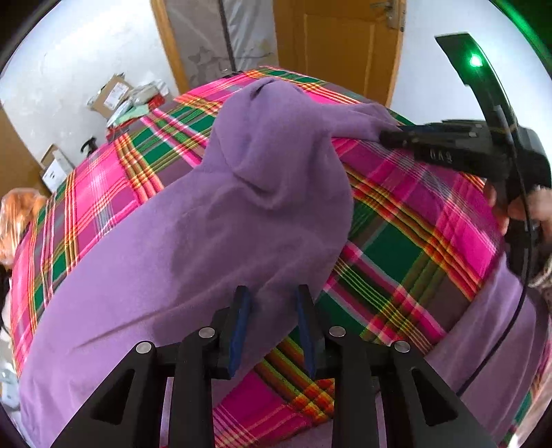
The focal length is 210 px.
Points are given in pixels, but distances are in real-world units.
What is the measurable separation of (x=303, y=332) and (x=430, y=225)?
0.142 metres

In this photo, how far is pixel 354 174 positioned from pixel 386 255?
81 mm

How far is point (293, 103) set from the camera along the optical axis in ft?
0.450

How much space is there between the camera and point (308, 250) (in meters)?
0.139

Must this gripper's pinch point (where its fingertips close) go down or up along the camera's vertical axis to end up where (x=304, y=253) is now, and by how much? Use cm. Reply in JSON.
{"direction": "up", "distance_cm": 2.4}

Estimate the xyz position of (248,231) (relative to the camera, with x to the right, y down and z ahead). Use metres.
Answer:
(-0.018, -0.003, 0.147)

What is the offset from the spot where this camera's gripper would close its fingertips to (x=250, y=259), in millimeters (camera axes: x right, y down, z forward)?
(-16, -20, 8)

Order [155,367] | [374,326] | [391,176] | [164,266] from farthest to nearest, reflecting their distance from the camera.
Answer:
[391,176] → [164,266] → [374,326] → [155,367]

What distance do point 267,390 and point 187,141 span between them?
0.266 meters

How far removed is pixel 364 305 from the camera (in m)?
0.123

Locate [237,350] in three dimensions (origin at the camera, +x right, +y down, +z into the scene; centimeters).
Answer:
(-1.6, 4.7, 7.8)

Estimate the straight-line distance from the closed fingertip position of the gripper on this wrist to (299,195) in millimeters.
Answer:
72

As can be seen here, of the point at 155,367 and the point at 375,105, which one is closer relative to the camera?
the point at 155,367

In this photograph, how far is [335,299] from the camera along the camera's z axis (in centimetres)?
12.7

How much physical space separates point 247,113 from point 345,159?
0.329 ft

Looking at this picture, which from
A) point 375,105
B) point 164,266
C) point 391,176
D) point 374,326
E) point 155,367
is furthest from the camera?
point 375,105

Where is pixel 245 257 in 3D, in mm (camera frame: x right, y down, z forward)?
(-19, 14, 140)

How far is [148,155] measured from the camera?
227mm

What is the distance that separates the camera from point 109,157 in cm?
24.9

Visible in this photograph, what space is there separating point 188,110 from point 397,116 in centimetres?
31.5

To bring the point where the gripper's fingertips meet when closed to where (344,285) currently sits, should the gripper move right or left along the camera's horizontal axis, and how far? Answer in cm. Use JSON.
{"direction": "right", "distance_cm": 4.5}

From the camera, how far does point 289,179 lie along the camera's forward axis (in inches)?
5.92

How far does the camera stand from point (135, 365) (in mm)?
54

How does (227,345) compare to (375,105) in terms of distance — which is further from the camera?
(375,105)

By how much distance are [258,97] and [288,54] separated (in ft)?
5.114

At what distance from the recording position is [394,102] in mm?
927

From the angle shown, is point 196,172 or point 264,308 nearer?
point 264,308
